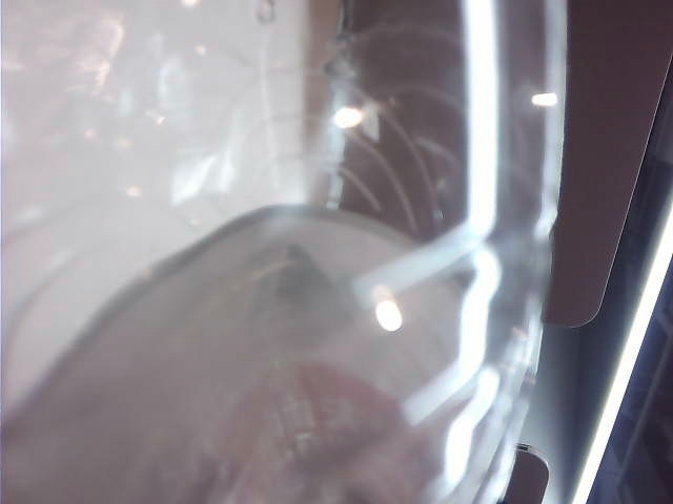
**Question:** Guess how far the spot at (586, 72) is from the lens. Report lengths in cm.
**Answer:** 46.9

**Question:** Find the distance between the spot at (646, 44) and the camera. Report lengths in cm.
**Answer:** 44.6

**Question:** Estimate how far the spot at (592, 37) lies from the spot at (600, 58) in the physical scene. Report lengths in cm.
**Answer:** 2.1

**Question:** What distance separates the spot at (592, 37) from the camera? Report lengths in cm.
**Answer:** 45.7

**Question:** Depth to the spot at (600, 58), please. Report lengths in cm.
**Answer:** 46.1

